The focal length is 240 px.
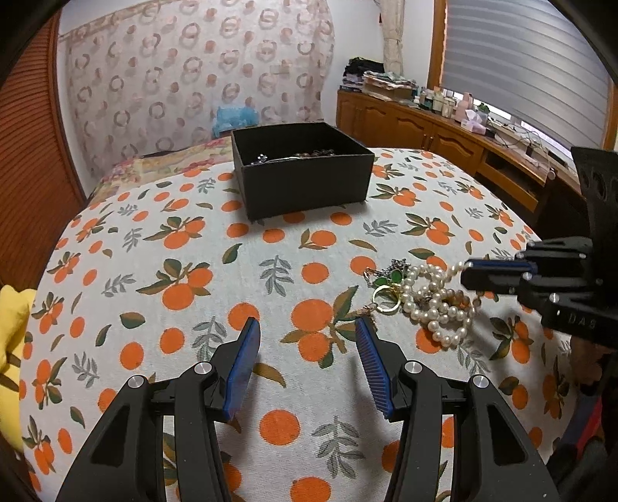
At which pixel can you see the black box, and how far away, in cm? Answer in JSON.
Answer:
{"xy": [304, 185], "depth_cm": 20.9}

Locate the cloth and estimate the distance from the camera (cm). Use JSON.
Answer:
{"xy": [154, 239], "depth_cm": 19.6}

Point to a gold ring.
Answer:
(386, 299)

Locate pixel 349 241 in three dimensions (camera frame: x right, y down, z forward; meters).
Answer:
(0.036, -0.019, 0.205)

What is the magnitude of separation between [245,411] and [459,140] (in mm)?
1514

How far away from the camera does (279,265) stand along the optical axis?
18.2 centimetres

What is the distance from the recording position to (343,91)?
1.781 meters

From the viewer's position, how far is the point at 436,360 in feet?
0.431

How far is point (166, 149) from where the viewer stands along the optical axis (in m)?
1.589

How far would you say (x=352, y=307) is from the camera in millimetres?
159

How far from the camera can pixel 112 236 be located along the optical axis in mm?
199

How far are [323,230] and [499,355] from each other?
0.615 ft

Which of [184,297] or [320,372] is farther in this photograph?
[184,297]

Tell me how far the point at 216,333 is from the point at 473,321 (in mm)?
190

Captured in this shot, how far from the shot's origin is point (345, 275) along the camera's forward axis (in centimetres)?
17.8

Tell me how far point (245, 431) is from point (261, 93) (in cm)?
219.2

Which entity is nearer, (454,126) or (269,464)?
(269,464)

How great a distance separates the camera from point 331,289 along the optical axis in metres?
0.169

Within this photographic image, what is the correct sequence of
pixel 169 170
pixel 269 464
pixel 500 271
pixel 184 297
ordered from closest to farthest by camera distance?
pixel 269 464, pixel 500 271, pixel 184 297, pixel 169 170

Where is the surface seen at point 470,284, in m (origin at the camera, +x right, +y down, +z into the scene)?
(0.111, 0.014, 0.136)
